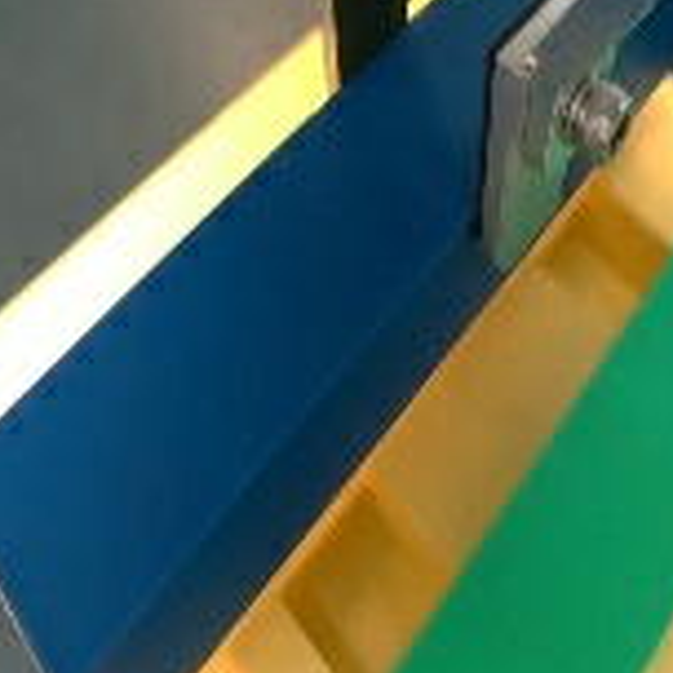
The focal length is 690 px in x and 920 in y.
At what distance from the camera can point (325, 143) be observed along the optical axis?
13.9 centimetres

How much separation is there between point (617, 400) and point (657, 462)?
0.01 metres

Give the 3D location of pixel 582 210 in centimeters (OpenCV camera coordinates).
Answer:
(8.2, -3.2, 22.3)

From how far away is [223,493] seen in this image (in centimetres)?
11.2

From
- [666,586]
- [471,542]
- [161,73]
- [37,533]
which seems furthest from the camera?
[161,73]

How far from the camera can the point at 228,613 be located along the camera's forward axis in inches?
5.08

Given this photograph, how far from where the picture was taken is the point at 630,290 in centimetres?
22.2

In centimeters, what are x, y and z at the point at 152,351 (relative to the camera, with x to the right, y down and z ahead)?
(-3.1, 0.2, 12.3)

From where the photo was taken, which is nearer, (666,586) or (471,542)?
(666,586)

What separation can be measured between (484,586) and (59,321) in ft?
0.43

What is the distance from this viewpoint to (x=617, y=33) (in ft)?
0.35

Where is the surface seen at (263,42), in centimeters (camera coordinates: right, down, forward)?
(-3.3, -10.1, 31.4)

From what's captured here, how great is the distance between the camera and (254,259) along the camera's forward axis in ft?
0.42

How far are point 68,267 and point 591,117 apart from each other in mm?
158

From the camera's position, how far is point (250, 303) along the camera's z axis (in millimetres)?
126

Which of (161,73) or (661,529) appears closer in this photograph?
(661,529)

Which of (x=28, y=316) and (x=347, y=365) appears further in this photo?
(x=28, y=316)

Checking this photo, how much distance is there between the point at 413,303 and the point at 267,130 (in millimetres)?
113

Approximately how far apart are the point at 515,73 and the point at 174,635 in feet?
0.28

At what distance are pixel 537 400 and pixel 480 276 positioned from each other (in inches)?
2.05

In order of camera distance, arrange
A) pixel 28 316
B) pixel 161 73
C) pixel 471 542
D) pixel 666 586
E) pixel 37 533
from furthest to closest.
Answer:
pixel 161 73
pixel 28 316
pixel 471 542
pixel 666 586
pixel 37 533

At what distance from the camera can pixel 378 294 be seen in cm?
12.4

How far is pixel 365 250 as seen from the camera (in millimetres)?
128
